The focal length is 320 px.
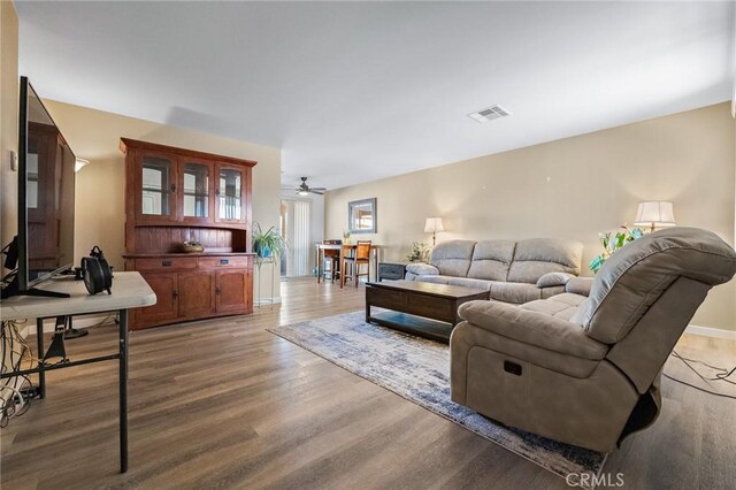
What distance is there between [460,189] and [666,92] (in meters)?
2.87

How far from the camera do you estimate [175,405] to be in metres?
1.87

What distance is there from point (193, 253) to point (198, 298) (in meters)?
0.53

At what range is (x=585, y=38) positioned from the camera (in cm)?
222

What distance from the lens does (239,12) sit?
201 cm

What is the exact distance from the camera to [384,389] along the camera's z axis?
2090 mm

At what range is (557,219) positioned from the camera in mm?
4426

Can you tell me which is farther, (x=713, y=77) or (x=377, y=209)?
(x=377, y=209)

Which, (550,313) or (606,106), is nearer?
(550,313)

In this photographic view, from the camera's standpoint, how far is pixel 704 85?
290cm

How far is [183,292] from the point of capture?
361cm

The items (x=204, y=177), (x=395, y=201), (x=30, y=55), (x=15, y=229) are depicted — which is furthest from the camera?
(x=395, y=201)

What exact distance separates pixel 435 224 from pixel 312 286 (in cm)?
276

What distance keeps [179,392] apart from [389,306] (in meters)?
2.02

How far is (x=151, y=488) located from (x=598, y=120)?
4.89 meters

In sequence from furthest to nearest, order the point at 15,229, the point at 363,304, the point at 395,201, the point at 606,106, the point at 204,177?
the point at 395,201 → the point at 363,304 → the point at 204,177 → the point at 606,106 → the point at 15,229

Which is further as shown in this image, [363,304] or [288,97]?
[363,304]

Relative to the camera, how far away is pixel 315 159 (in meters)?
5.50

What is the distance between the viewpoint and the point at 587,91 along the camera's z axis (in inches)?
118

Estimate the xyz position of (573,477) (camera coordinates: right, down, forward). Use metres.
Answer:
(0.85, 0.96, 1.32)

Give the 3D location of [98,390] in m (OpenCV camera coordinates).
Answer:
(-1.72, 0.93, 2.04)

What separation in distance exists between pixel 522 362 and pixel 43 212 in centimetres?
230

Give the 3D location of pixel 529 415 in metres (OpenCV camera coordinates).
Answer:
(0.76, 0.80, 1.51)
